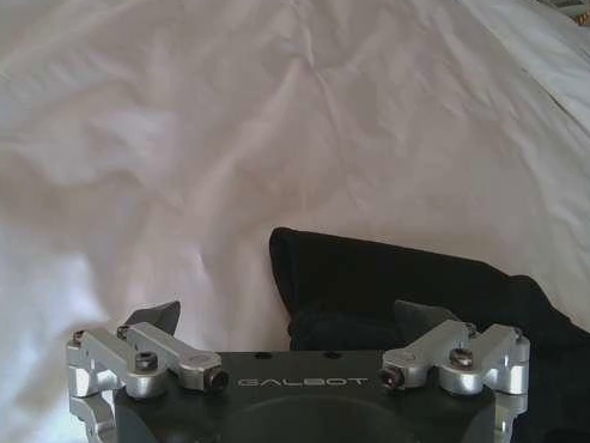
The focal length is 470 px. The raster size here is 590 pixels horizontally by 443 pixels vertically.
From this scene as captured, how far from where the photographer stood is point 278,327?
31.6 cm

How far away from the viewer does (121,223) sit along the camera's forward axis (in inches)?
12.45

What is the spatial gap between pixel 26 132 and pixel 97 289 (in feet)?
0.446

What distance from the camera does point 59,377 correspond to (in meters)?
0.239

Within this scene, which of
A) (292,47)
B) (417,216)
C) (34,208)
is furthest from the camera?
(292,47)

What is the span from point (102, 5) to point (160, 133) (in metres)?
0.200

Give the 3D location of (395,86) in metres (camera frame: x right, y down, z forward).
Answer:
(0.146, -0.196, 0.690)

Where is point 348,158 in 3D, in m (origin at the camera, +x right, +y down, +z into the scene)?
(0.056, -0.067, 0.500)

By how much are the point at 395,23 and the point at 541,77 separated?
1.410 feet

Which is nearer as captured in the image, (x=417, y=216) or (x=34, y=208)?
(x=34, y=208)

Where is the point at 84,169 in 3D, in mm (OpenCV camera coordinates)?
(-152, -38, 330)

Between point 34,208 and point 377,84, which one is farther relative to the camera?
point 377,84

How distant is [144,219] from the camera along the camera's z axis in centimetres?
33.0

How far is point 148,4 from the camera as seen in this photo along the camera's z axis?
53.2cm

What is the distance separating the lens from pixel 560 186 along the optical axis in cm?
72.8

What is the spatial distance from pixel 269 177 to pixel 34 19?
26.3cm

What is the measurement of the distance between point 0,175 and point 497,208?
1.734ft

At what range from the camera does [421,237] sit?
0.471 meters

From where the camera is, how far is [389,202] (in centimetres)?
48.3

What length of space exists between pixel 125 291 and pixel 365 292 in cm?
16.7

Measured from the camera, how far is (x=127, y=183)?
34.6cm

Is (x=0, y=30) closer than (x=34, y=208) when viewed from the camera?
No

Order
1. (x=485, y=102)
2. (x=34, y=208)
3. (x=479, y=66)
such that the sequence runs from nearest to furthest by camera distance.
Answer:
1. (x=34, y=208)
2. (x=485, y=102)
3. (x=479, y=66)
